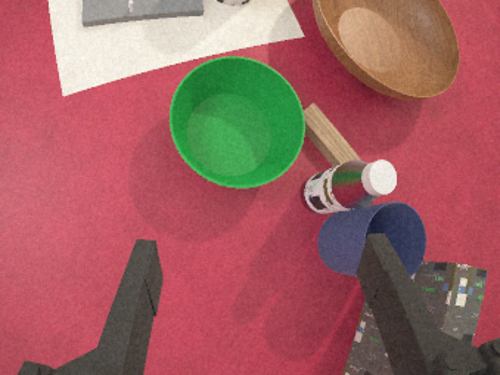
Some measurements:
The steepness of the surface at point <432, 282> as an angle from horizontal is 90 deg.
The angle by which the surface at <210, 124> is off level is 0 deg.
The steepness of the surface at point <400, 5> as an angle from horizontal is 36 deg.
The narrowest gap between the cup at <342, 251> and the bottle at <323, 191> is 0.6 centimetres.
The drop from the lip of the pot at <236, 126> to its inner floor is 5.6 centimetres.
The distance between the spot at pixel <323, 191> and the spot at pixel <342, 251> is 6.7 centimetres.
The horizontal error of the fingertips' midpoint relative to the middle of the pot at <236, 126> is 12.8 centimetres.
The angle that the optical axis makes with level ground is 74 deg.
